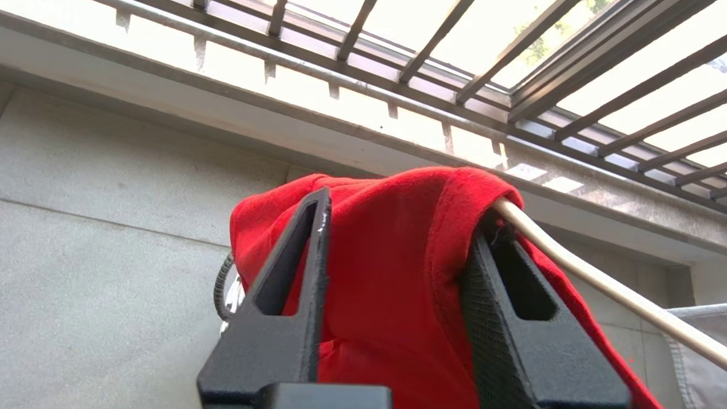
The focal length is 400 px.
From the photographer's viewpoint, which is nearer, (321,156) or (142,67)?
(142,67)

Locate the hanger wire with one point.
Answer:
(606, 290)

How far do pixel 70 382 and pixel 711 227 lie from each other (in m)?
1.67

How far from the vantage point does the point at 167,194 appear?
0.82 metres

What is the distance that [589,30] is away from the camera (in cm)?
75.3

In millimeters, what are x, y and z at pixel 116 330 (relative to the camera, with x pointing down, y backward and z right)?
(243, -748, -474)

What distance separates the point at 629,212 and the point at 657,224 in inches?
4.74

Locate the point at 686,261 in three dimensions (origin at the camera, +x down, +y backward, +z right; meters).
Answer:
(0.196, -1.373, 1.107)

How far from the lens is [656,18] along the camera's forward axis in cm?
62.7

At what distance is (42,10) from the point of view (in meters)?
0.60

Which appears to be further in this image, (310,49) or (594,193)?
(594,193)

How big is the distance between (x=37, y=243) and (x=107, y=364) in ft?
0.87

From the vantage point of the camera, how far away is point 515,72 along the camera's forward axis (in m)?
0.84

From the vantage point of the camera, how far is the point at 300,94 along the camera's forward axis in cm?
76.6

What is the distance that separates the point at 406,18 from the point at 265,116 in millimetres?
312

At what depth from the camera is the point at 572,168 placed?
3.273 feet

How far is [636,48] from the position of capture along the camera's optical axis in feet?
2.20
